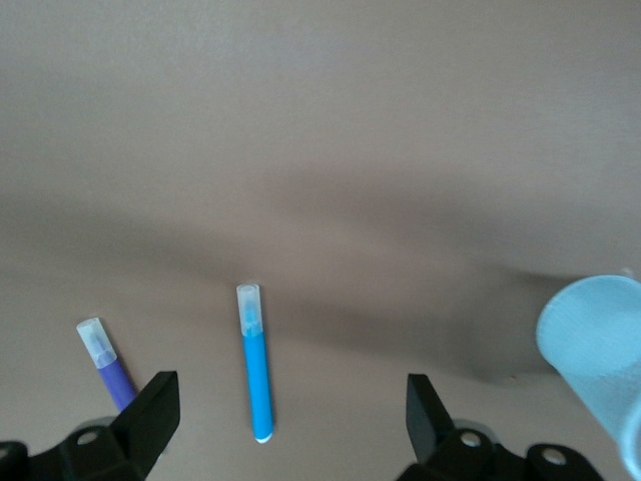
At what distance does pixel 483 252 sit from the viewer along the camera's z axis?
25.9 cm

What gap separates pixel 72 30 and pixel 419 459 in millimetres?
287

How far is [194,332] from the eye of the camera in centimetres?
28.9

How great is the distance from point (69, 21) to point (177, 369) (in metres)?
0.243

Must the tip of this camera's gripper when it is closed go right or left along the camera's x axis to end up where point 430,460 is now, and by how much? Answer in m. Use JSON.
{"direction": "right", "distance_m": 0.038}

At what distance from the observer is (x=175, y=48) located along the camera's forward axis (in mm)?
229

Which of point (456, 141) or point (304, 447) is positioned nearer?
point (456, 141)

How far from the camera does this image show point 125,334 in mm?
292

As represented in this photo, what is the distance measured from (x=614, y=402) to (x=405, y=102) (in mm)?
195

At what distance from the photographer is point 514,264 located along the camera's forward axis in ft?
0.854

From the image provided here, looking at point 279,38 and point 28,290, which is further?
point 28,290

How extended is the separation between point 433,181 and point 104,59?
216 millimetres

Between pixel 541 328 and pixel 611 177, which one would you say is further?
pixel 541 328

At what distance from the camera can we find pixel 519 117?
0.763 feet

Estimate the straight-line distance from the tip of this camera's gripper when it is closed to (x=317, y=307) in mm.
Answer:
115

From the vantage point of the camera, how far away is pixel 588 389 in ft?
0.699

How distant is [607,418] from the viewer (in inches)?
7.77

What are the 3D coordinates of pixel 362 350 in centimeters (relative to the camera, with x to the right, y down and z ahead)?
(2.9, 8.0, 28.7)

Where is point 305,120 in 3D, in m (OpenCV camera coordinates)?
(-0.010, -0.075, 0.239)

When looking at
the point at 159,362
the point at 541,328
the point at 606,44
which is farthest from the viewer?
the point at 159,362

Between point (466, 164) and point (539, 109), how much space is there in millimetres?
52

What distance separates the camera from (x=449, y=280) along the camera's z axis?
0.267 meters

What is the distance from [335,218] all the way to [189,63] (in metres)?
0.130

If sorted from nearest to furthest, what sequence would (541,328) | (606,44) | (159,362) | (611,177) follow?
(606,44), (611,177), (541,328), (159,362)

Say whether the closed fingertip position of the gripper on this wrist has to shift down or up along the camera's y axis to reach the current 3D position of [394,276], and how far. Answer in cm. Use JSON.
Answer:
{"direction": "up", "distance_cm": 3.6}

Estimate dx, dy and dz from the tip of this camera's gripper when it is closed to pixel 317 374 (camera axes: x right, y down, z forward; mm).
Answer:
(7, 41, 132)

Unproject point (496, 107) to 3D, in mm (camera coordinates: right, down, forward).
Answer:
(104, -81, 231)
